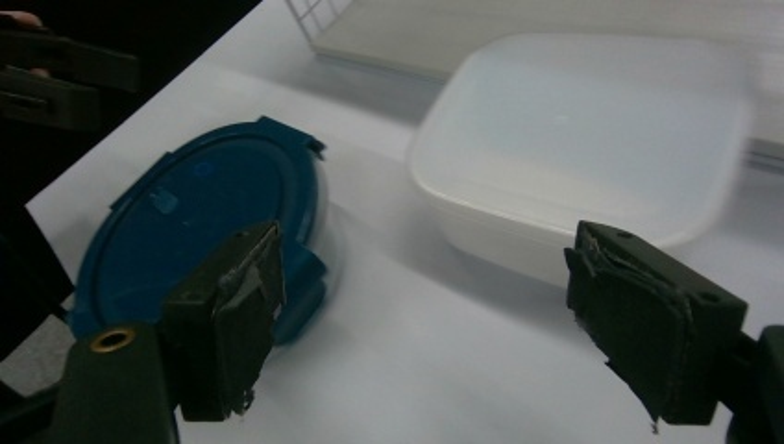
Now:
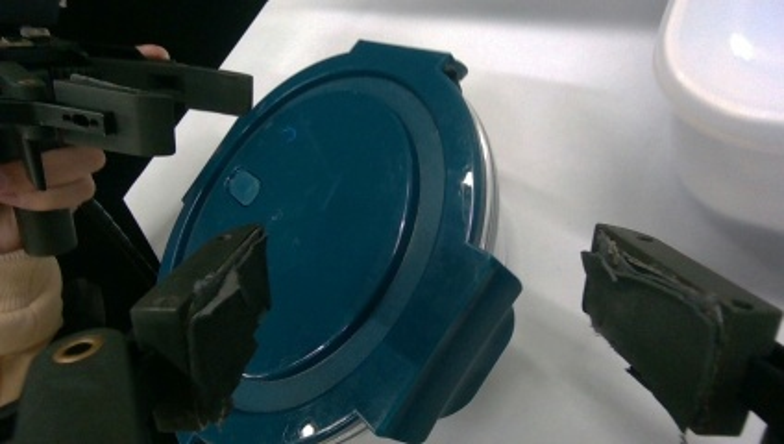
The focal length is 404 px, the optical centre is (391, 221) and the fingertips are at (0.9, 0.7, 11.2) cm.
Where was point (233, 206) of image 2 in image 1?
[154, 214]
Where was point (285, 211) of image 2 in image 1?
[195, 221]
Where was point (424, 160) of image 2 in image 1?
[287, 196]
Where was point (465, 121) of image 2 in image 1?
[314, 177]
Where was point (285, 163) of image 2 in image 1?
[198, 189]
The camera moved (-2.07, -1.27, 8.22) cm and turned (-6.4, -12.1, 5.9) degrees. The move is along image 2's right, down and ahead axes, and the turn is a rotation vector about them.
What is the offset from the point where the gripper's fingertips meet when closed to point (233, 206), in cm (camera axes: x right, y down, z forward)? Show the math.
Same point in image 1: (154, 214)
Lens distortion: small, but the shift is too small to rely on once the turn is undone
Estimated depth ≈ 16.2 cm
Right of the camera = (x − centre x) × depth / focal length = (233 − 391) × 16.2 / 404 = -6.3 cm
Down from the camera = (y − centre y) × depth / focal length = (206 − 221) × 16.2 / 404 = -0.6 cm
From the fingertips = (right, down, depth) − fingertips = (-6.3, -0.6, 16.2) − (0.9, 0.7, 11.2) = (-7.2, -1.3, 5.0) cm
Between the fingers? no
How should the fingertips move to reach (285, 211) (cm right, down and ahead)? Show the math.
Same point in image 1: (195, 221)
Lens distortion: small
With the camera's turn undone = (195, 221) rotated by (6.4, 12.1, -5.9) degrees = (290, 192)
Disparity in y = 192 − 211 = -19 px
Pixels from centre = 192 − 221 = -29 px
Depth = (focal length × move down − pixels from centre × move ahead) / disparity = (404 × (-1.27) − (-29) × 8.22) / (-19) = (-513.08 − (-238.38)) / (-19) = -274.7 / (-19) = 14.5 cm
Right of the camera = (x − centre x) × depth / focal length = (285 − 391) × 14.5 / 404 = -3.8 cm
Down from the camera = (y − centre y) × depth / focal length = (211 − 221) × 14.5 / 404 = -0.4 cm
From the fingertips = (right, down, depth) − fingertips = (-3.8, -0.4, 14.5) − (0.9, 0.7, 11.2) = (-4.7, -1.1, 3.3) cm
Between the fingers? no
